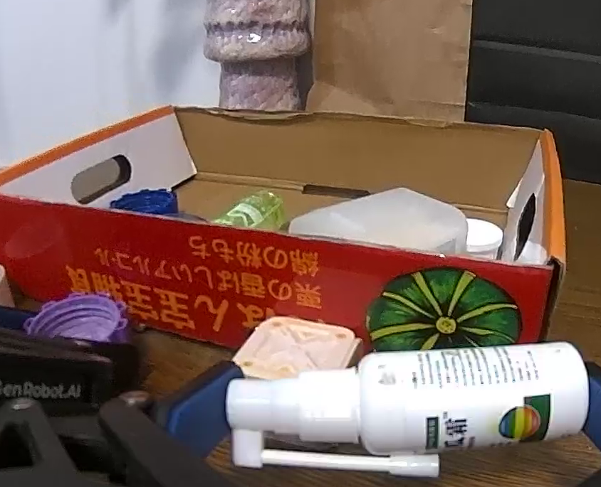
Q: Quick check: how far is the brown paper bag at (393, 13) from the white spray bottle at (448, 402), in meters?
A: 0.538
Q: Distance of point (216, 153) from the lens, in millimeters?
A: 482
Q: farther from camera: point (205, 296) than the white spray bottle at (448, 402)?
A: Yes.
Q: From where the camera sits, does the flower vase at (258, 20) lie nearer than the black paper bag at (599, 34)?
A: No.
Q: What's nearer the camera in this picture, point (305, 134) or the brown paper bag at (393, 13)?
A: point (305, 134)
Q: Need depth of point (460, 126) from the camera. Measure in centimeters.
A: 38.2
